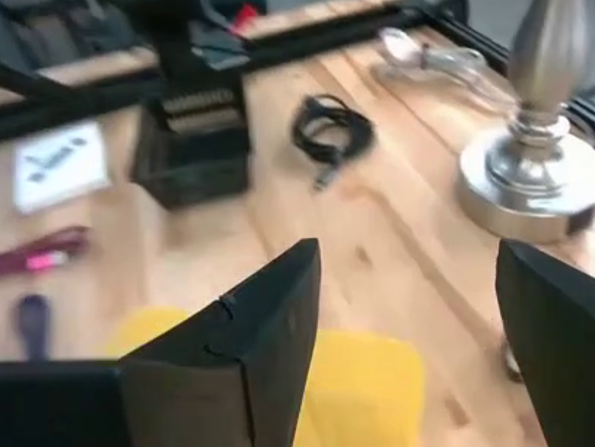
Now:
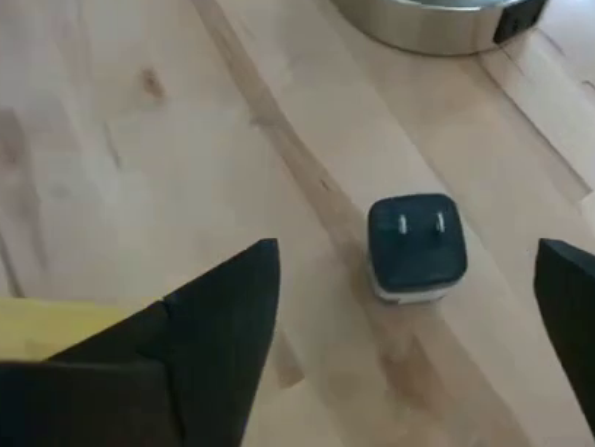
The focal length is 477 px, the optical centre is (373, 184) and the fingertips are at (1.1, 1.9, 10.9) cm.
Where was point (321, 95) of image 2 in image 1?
[463, 263]
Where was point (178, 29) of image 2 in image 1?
[376, 227]
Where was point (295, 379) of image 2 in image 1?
[462, 423]
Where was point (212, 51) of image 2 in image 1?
[396, 238]
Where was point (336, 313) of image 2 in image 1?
[485, 389]
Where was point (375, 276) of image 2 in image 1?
[504, 363]
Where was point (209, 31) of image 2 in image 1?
[393, 227]
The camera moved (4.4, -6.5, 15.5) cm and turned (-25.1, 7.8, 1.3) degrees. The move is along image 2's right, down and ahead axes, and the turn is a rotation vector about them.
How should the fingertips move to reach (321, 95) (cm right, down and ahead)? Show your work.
Same point in image 1: (463, 263)
Lens distortion: small
Without the rotation = (463, 263) rotated by (25.1, -7.8, -1.3) degrees = (397, 49)
Shift in x = 397 − 321 = 76 px
Pixels from centre = 397 − 373 = 24 px
Depth = (focal length × move right − pixels from centre × move ahead) ÷ shift = (477 × 4.4 − 24 × 15.5) ÷ 76 = (2098.8 − 372) ÷ 76 = 1726.8 ÷ 76 = 22.7 cm
Right of the camera = (x − centre x) × depth ÷ focal length = (321 − 373) × 22.7 ÷ 477 = -2.5 cm
Down from the camera = (y − centre y) × depth ÷ focal length = (95 − 184) × 22.7 ÷ 477 = -4.2 cm
Offset = (right, down, depth) − fingertips = (-2.5, -4.2, 22.7) − (1.1, 1.9, 10.9) = (-3.6, -6.1, 11.8) cm
Between the fingers? no
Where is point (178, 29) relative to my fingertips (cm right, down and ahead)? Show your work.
Same point in image 1: (376, 227)
Lens distortion: small
Without the rotation = (376, 227) rotated by (25.1, -7.8, -1.3) degrees = (306, 11)
Shift in x = 306 − 178 = 128 px
Pixels from centre = 306 − 373 = -67 px
Depth = (focal length × move right − pixels from centre × move ahead) ÷ shift = (477 × 4.4 − (-67) × 15.5) ÷ 128 = (2098.8 − (-1038.5)) ÷ 128 = 3137.3 ÷ 128 = 24.5 cm
Right of the camera = (x − centre x) × depth ÷ focal length = (178 − 373) × 24.5 ÷ 477 = -10.0 cm
Down from the camera = (y − centre y) × depth ÷ focal length = (29 − 184) × 24.5 ÷ 477 = -8.0 cm
Offset = (right, down, depth) − fingertips = (-10.0, -8.0, 24.5) − (1.1, 1.9, 10.9) = (-11.1, -9.9, 13.6) cm
Between the fingers? no
